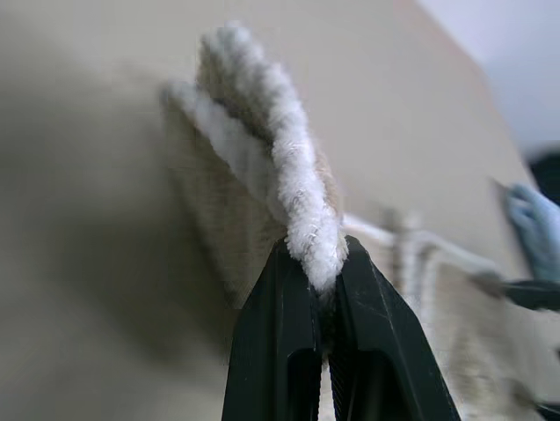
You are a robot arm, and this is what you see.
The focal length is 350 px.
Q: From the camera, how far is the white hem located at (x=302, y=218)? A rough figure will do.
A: Approx. 7 cm.
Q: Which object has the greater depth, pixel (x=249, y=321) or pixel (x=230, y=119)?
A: Pixel (x=230, y=119).
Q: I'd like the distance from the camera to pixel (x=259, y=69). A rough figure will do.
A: Approx. 9 cm.
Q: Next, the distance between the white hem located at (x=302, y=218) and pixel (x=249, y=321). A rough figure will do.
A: Approx. 2 cm.
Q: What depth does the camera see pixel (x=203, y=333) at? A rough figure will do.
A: Approx. 12 cm.
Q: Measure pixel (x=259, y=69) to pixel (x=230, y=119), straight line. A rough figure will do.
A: Approx. 2 cm.
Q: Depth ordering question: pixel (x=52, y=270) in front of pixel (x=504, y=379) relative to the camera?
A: Yes.
